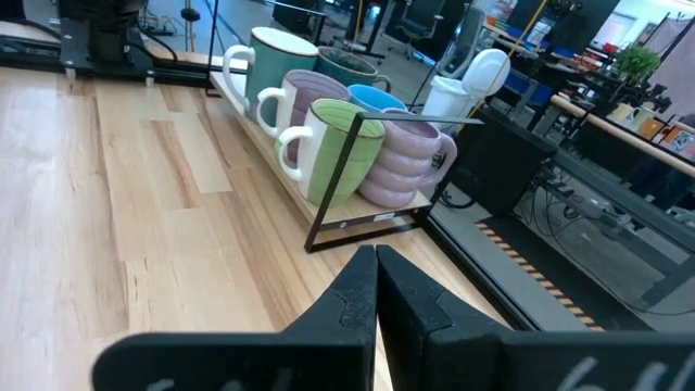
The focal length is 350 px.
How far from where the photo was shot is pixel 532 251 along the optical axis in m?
2.28

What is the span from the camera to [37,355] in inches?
9.60

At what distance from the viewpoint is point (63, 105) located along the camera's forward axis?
0.48m

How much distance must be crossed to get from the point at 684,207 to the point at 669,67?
1083 millimetres

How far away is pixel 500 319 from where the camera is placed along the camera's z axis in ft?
1.41

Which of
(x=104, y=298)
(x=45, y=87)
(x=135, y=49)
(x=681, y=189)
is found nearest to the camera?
(x=104, y=298)

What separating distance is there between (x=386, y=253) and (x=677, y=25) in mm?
3848

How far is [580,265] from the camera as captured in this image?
7.617 feet

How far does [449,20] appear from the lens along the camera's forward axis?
400.5cm

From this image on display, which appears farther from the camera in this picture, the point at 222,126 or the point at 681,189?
the point at 681,189

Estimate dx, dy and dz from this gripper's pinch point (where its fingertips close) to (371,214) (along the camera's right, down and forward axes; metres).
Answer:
(0.022, 0.004, 0.330)

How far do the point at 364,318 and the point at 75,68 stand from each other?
2.163 feet

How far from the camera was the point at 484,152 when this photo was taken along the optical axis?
256.5cm

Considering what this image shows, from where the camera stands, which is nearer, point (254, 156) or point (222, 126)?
point (254, 156)

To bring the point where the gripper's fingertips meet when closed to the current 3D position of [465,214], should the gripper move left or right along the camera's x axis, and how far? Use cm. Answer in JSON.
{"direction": "right", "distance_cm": 80.5}

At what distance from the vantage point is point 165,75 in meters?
0.62

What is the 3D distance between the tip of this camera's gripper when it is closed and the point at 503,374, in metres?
0.07

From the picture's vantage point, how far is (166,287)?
1.042 ft

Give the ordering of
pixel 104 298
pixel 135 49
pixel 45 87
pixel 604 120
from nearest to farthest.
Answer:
pixel 104 298
pixel 45 87
pixel 135 49
pixel 604 120

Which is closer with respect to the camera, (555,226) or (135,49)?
(135,49)

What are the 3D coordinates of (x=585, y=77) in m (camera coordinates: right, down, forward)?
(1.687, -0.835, 2.433)

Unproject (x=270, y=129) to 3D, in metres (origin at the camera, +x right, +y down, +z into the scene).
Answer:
(-0.097, -0.087, 0.454)

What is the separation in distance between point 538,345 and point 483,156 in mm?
2741

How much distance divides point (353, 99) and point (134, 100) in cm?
35.4

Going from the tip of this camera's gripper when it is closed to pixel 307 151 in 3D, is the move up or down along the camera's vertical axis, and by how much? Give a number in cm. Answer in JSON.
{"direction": "up", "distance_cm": 6.7}

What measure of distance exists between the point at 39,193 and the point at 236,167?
0.712 feet

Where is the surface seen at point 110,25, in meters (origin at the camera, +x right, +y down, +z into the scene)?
(-0.365, -0.266, 0.538)
